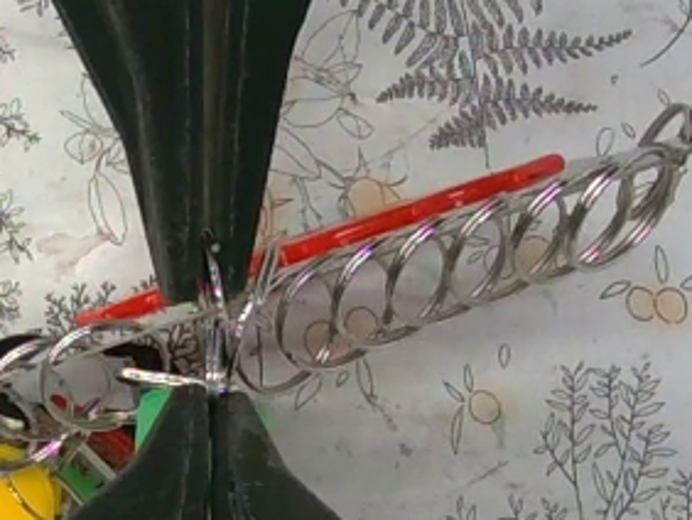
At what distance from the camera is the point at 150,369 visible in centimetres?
15.4

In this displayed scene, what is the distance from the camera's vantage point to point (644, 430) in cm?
24.8

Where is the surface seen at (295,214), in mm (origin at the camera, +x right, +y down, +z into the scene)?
(-14, -12, 251)

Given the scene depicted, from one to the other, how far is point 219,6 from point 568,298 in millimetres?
157

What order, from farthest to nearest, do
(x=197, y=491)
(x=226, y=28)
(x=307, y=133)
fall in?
1. (x=307, y=133)
2. (x=226, y=28)
3. (x=197, y=491)

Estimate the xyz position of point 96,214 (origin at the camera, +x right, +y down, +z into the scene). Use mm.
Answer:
(-64, -12, 241)

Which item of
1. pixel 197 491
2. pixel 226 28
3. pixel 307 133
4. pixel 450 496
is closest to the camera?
pixel 197 491

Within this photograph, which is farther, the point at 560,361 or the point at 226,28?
the point at 560,361

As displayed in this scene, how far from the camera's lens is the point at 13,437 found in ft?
0.52

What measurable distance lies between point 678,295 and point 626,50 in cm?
7.2

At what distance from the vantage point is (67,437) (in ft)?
0.52

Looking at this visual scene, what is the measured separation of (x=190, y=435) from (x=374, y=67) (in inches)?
6.70

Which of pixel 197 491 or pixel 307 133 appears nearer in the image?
pixel 197 491

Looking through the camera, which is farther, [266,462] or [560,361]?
[560,361]

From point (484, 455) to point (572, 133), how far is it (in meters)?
0.09

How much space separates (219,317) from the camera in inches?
5.68

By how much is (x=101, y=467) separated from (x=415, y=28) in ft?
0.53

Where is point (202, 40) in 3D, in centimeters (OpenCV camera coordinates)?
(-1.9, -2.9, 12.5)

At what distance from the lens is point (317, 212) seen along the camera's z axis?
0.25m

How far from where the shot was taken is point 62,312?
231mm

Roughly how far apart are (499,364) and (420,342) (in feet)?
0.07

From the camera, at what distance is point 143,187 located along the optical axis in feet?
0.47

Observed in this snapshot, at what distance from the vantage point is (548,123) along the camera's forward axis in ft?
0.89
